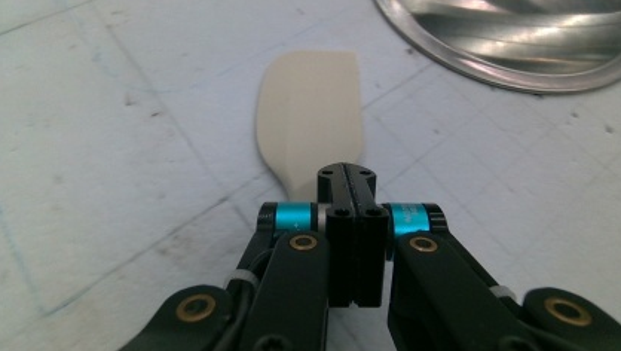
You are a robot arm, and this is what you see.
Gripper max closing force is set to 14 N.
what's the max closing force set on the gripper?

14 N

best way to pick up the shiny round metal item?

Pinch it by the rim.

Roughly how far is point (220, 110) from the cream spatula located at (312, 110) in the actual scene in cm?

3.7 centimeters

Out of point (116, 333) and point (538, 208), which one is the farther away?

Point (538, 208)

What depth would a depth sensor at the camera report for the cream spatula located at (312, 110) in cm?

13.2 centimeters

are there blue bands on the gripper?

Yes, there's a shiny blue band on each side of the gripper.

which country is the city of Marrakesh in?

Marrakesh is in Morocco.

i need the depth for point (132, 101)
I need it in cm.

13.0 centimeters

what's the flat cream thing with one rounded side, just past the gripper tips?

It looks like the head of a spatula or scraper.

